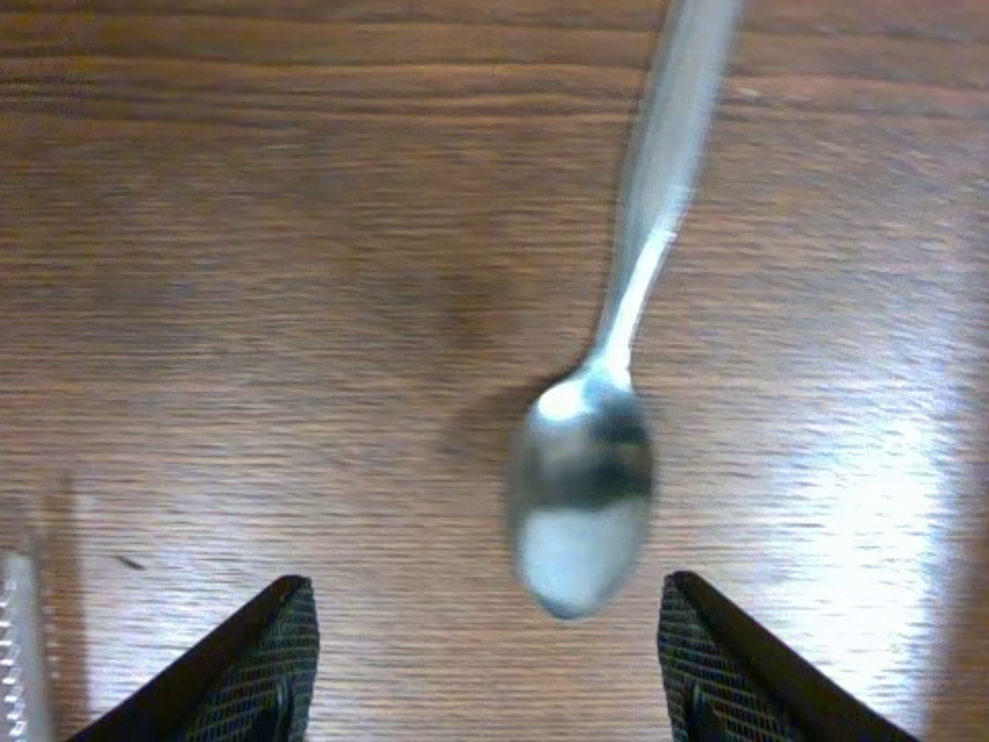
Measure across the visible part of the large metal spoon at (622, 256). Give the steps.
Real span ≈ 10.6 cm
Endpoints: (559, 617), (658, 52)
Span in the image = √((658 - 559)² + (617 - 52)²) = 574 px
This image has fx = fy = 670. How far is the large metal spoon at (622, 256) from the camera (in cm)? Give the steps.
Distance from the camera = focal length × real span / span in the image = 670 × 10.6 / 574 = 12.4 cm
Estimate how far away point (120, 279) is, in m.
0.12
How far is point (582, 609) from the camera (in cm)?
13.8
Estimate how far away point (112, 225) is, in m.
0.11
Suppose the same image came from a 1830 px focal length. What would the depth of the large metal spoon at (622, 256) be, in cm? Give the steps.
Distance from the camera = focal length × real span / span in the image = 1830 × 10.6 / 574 = 33.8 cm
